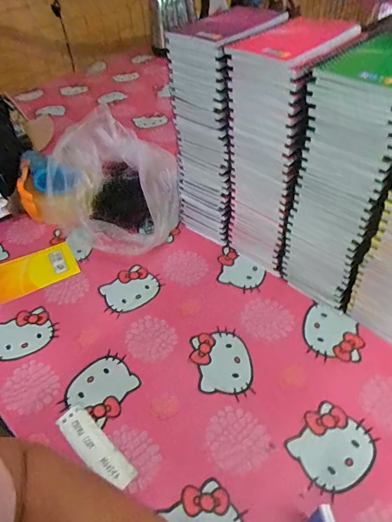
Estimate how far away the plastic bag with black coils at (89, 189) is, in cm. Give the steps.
Opposite edges: (18, 187), (178, 187)
Actual span ≈ 28.0 cm
Apparent span = 178 − 18 = 160 px
Focal length ≈ 390 px
Distance = focal length × actual span / apparent span = 390 × 28.0 / 160 = 68.2 cm
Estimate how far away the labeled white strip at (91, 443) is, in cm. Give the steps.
Opposite edges: (65, 412), (127, 487)
Actual span ≈ 10.3 cm
Apparent span = √((127 − 65)² + (487 − 412)²) = 97 px
Distance = focal length × actual span / apparent span = 390 × 10.3 / 97 = 41.4 cm
